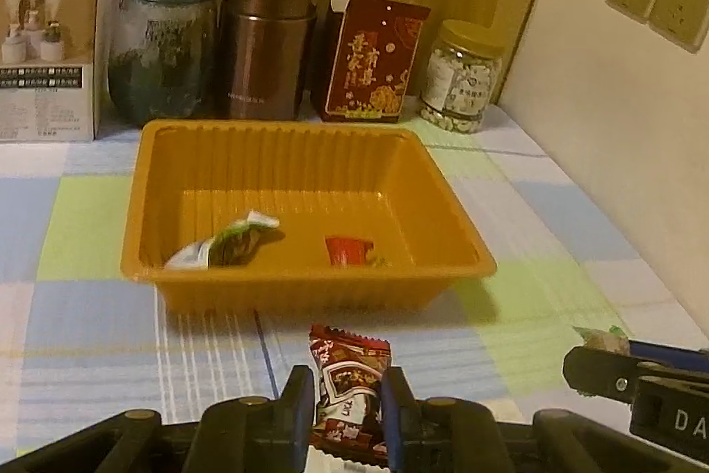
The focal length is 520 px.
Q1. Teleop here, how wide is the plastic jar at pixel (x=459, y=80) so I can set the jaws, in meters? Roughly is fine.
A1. 0.10 meters, roughly.

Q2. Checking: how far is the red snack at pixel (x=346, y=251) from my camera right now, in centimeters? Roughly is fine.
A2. It's about 43 centimeters away.

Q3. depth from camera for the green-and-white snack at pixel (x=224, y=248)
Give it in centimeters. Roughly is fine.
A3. That's 40 centimeters.

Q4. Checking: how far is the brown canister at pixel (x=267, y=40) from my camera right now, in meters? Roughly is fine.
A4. Looks like 0.54 meters.

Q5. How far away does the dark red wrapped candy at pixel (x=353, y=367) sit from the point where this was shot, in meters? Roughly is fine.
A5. About 0.16 meters.

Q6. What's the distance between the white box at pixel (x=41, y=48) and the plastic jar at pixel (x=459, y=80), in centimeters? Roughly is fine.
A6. Best guess: 51 centimeters.

